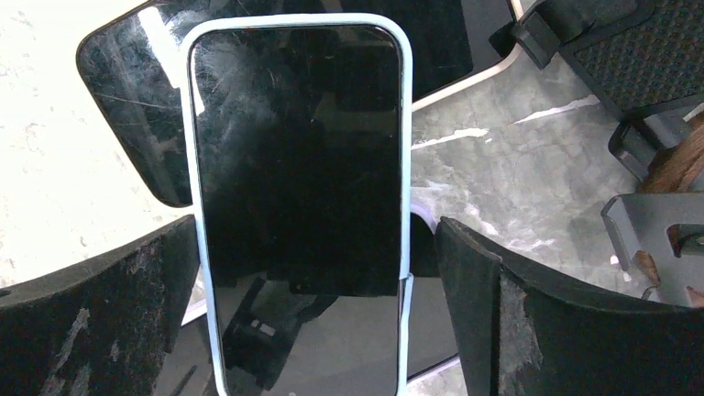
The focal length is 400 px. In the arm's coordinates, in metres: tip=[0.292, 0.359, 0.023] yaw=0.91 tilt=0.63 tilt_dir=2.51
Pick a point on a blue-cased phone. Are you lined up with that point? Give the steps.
Blue-cased phone: pixel (297, 140)
Spot straight below the gripper: (320, 225)
Offset right in the image ≈ -0.007 m
Offset up in the image ≈ 0.032 m
Image right, in the arm's axes = (cos(yaw), sin(yaw)) = (cos(0.91), sin(0.91)) = (0.614, 0.790)
Image up, in the arm's axes = (-sin(yaw), cos(yaw)) = (-0.790, 0.614)
Move = offset right × image right + offset up × image up = -0.007 × (0.614, 0.790) + 0.032 × (-0.790, 0.614) = (-0.030, 0.014) m
Goal = tip + move = (0.292, 0.359) + (-0.030, 0.014) = (0.262, 0.373) m
Length of the move = √((-0.030)² + 0.014²) = 0.033 m
Lined up (within 0.02 m)? 0.033 ≥ 0.02, so no
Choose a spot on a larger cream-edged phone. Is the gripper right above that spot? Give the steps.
Larger cream-edged phone: pixel (126, 61)
Spot straight below the gripper: (320, 225)
Offset right in the image ≈ -0.069 m
Offset up in the image ≈ 0.060 m
Image right, in the arm's axes = (cos(yaw), sin(yaw)) = (cos(0.91), sin(0.91)) = (0.614, 0.790)
Image up, in the arm's axes = (-sin(yaw), cos(yaw)) = (-0.790, 0.614)
Move = offset right × image right + offset up × image up = -0.069 × (0.614, 0.790) + 0.060 × (-0.790, 0.614) = (-0.090, -0.018) m
Goal = tip + move = (0.292, 0.359) + (-0.090, -0.018) = (0.202, 0.341) m
Length of the move = √((-0.090)² + (-0.018)²) = 0.092 m
Lined up (within 0.02 m)? 0.092 ≥ 0.02, so no
